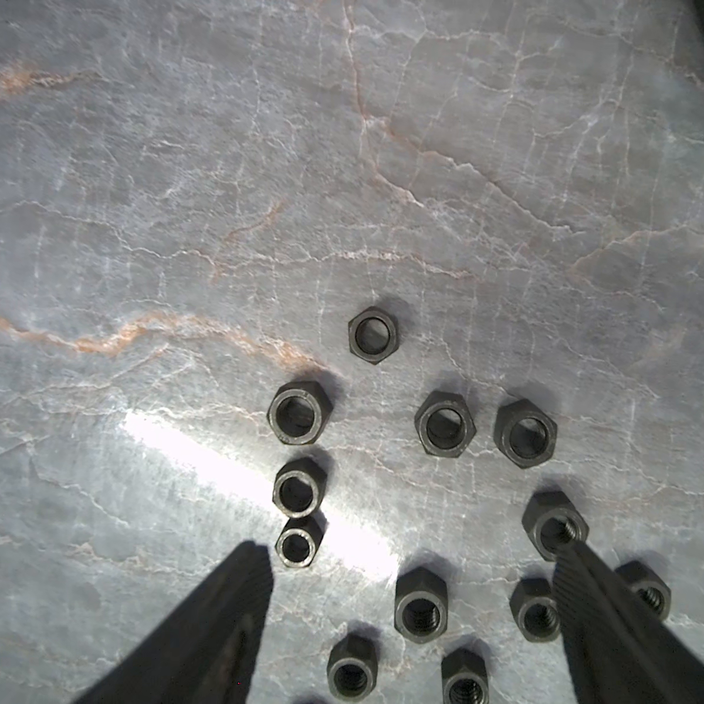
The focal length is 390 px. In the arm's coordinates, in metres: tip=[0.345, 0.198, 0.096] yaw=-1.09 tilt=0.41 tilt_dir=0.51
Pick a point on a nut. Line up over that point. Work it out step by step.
Nut: at (524, 426)
Where the gripper would land: (410, 453)
Offset right in the picture ≈ 0.049 m
Offset up in the picture ≈ 0.014 m
Picture right, in the arm's axes = (cos(yaw), sin(yaw)) = (cos(-1.09), sin(-1.09)) = (0.462, -0.887)
Picture up, in the arm's axes = (-sin(yaw), cos(yaw)) = (0.887, 0.462)
Move = offset right × picture right + offset up × picture up = 0.049 × (0.462, -0.887) + 0.014 × (0.887, 0.462) = (0.035, -0.037) m
New position = tip + move = (0.345, 0.198) + (0.035, -0.037) = (0.380, 0.161) m
Length of the move = √(0.035² + (-0.037)²) = 0.051 m
Lined up before moving (within 0.02 m)? 0.051 ≥ 0.02, so no
